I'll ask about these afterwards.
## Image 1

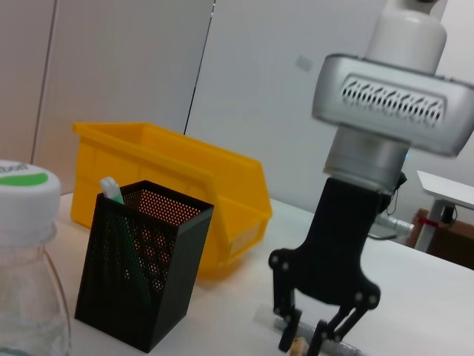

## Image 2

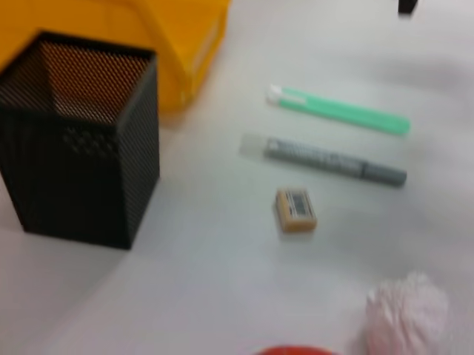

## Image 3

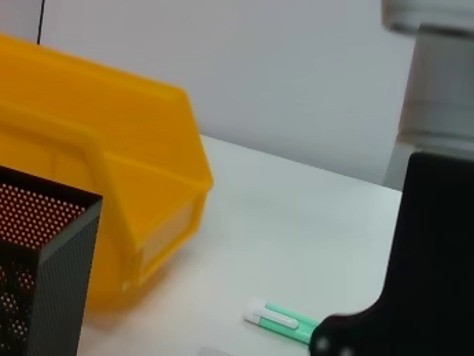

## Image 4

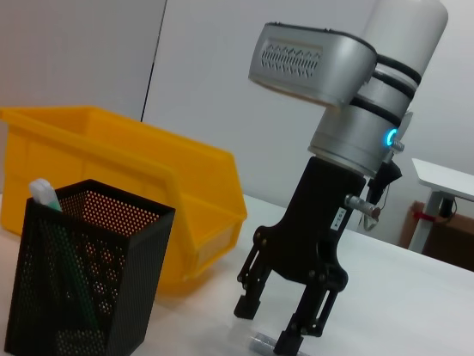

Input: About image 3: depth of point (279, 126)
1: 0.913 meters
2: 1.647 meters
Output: 1
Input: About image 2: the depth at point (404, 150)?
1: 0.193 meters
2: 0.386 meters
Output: 2
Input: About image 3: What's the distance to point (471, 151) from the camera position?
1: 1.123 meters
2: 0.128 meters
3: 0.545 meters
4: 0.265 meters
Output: 4
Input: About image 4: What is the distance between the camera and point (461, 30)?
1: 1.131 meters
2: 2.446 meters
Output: 2
